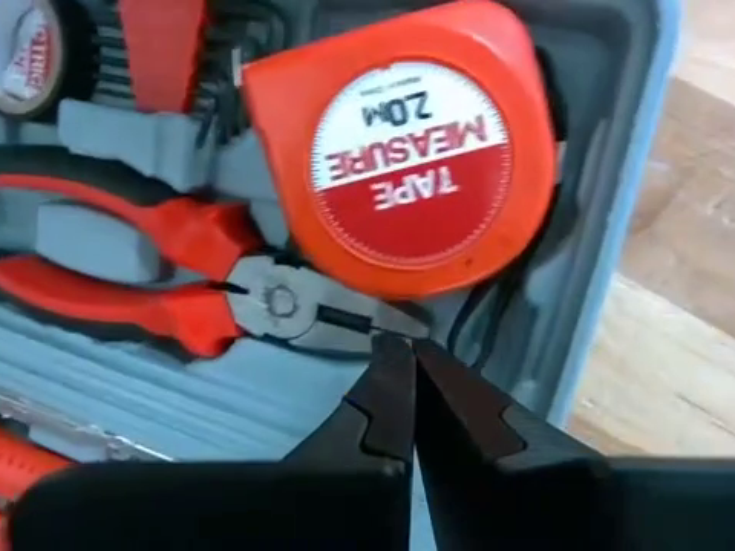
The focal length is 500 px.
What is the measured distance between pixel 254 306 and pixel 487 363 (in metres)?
0.060

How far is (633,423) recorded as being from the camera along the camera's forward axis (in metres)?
0.125

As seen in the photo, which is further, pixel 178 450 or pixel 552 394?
pixel 178 450

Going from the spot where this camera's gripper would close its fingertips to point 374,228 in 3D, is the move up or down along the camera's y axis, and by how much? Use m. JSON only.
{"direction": "up", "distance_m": 0.028}

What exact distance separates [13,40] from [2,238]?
0.197 feet

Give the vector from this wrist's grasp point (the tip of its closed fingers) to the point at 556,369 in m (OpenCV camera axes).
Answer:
(0.030, 0.002, 0.001)

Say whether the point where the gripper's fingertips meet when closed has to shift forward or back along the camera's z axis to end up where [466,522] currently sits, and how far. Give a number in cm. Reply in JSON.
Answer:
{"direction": "back", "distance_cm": 4.2}

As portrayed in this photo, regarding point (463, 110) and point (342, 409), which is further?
point (463, 110)

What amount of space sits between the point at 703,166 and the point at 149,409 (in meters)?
0.155

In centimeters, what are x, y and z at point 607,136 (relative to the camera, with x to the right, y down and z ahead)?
(5.1, -2.9, 10.5)

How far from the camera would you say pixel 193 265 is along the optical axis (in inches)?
5.12

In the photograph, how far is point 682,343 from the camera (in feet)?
0.388

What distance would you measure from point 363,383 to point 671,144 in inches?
3.59

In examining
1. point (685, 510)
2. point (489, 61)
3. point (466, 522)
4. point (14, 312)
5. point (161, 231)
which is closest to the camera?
point (685, 510)

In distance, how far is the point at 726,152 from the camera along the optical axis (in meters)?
0.110

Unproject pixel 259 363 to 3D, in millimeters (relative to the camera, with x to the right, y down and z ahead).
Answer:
(-28, 23, 132)

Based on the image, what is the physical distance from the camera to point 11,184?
0.145 m

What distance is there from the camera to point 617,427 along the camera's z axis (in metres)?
0.126

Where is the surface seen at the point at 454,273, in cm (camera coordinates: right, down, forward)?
(1.8, 0.0, 10.2)

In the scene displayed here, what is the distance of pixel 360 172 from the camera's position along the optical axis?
3.89 inches

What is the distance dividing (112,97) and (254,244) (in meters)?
0.060

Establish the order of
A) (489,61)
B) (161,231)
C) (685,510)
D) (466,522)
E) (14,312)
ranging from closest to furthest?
1. (685,510)
2. (466,522)
3. (489,61)
4. (161,231)
5. (14,312)

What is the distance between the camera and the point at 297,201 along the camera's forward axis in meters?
0.102

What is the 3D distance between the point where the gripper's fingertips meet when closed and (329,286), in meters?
0.029

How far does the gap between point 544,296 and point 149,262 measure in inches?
4.07

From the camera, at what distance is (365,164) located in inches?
3.88

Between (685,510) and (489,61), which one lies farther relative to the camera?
(489,61)
